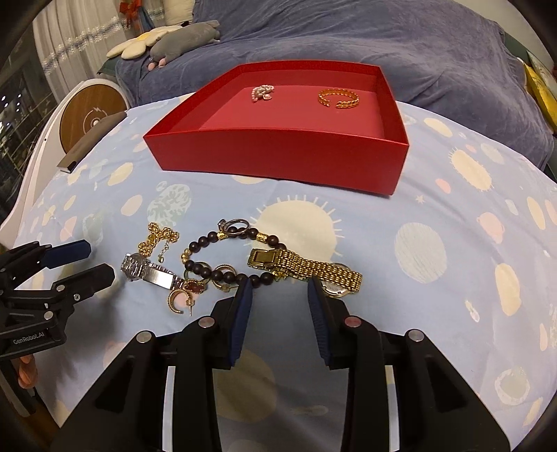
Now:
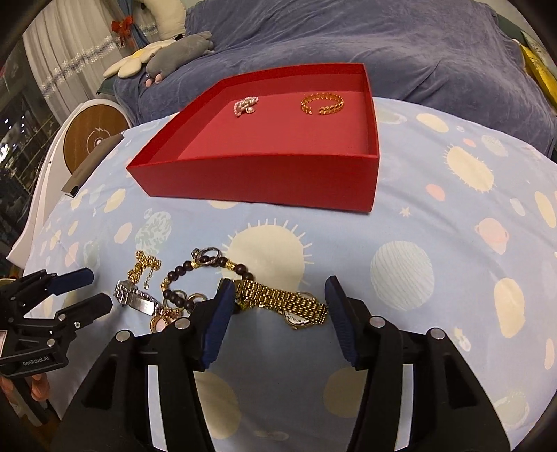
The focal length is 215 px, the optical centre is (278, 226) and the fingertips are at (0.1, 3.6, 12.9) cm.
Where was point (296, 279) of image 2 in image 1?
[329, 250]
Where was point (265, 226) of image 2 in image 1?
[294, 201]
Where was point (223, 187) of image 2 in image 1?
[248, 162]
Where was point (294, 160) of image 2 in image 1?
[324, 138]
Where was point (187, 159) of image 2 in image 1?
[212, 129]
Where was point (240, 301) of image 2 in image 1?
[275, 270]
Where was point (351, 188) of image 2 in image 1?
[377, 172]
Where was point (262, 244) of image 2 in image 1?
[293, 217]
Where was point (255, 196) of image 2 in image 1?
[283, 173]
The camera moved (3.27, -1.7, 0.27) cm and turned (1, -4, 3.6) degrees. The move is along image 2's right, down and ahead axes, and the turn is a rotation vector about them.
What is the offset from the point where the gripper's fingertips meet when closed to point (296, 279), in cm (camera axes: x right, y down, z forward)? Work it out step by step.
Same point in image 1: (329, 250)
Lens distortion: small
Corrected for the turn = (329, 250) rotated by (-1, 4, -3.6) degrees = (347, 251)
Shift in x = 347 - 296 = 51 px
Pixels from centre = 347 - 278 = 69 px
Depth = (focal length * move right - pixels from centre * move ahead) / shift = (215 * 3.27 - 69 * 0.27) / 51 = (703.05 - 18.63) / 51 = 684.42 / 51 = 13.4 cm
Right of the camera = (x - centre x) * depth / focal length = (296 - 278) * 13.4 / 215 = 1.1 cm
Down from the camera = (y - centre y) * depth / focal length = (279 - 226) * 13.4 / 215 = 3.3 cm
From the fingertips = (right, down, depth) - fingertips = (1.1, 3.3, 13.4) - (0.1, 3.6, 12.9) = (1.0, -0.3, 0.5) cm
Between the fingers? maybe
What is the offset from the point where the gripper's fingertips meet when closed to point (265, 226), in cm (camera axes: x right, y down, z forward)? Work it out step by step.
Same point in image 1: (294, 201)
Lens distortion: small
Corrected for the turn = (294, 201) rotated by (-1, 4, -3.6) degrees = (308, 203)
Shift in x = 308 - 265 = 43 px
Pixels from centre = 308 - 278 = 30 px
Depth = (focal length * move right - pixels from centre * move ahead) / shift = (215 * 3.27 - 30 * 0.27) / 43 = (703.05 - 8.1) / 43 = 694.95 / 43 = 16.2 cm
Right of the camera = (x - centre x) * depth / focal length = (265 - 278) * 16.2 / 215 = -1.0 cm
Down from the camera = (y - centre y) * depth / focal length = (226 - 226) * 16.2 / 215 = 0.0 cm
From the fingertips = (right, down, depth) - fingertips = (-1.0, 0.0, 16.2) - (0.1, 3.6, 12.9) = (-1.1, -3.6, 3.3) cm
Between the fingers? no
